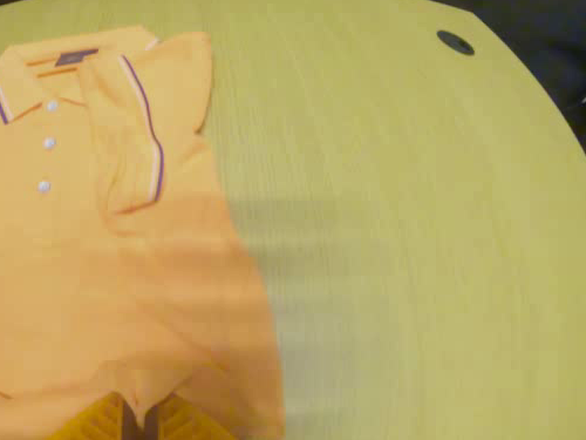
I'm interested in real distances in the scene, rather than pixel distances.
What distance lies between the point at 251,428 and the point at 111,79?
1.003 feet

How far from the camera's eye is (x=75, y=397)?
15.5 centimetres

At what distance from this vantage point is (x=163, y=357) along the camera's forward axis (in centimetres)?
18.5

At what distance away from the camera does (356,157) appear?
29.0 cm

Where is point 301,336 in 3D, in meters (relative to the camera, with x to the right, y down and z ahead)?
(0.009, 0.076, 0.215)

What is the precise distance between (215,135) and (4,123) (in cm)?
18.6

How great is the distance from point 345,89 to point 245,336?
0.836 ft

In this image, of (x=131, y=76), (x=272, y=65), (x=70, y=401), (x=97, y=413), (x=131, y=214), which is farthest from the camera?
(x=272, y=65)

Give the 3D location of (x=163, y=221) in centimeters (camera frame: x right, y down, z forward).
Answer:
(-8.1, 0.1, 22.6)

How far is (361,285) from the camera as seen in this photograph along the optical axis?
0.24 m

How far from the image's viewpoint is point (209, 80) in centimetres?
29.4

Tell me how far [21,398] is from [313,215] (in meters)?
0.23

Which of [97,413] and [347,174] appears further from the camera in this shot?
[347,174]

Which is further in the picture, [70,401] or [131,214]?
[131,214]

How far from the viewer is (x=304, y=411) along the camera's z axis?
194 mm

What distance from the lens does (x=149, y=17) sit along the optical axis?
355 mm

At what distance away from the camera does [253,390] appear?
0.19m

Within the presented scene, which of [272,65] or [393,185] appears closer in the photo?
[393,185]

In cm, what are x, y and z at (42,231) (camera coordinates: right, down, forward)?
(-16.2, 0.8, 20.5)

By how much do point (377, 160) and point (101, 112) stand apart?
0.733ft

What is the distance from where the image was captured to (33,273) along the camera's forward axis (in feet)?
0.62

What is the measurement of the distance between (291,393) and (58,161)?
24.4 centimetres

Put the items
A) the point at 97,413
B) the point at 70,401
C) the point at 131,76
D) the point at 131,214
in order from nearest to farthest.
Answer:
the point at 97,413 → the point at 70,401 → the point at 131,214 → the point at 131,76
